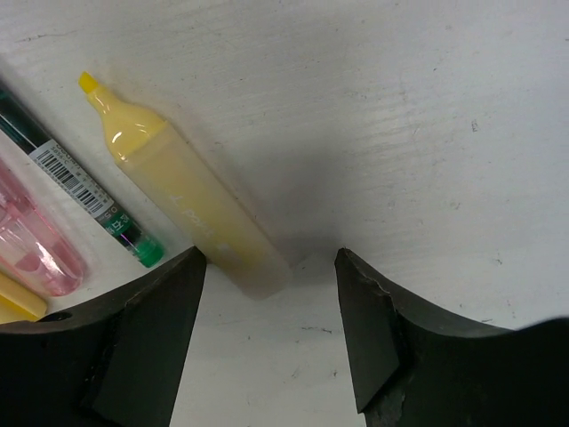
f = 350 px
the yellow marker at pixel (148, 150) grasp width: 0.9 inches
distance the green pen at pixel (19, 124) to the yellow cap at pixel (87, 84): 1.0 inches
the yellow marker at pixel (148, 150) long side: 4.3 inches
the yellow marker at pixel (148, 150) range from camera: 4.5 inches
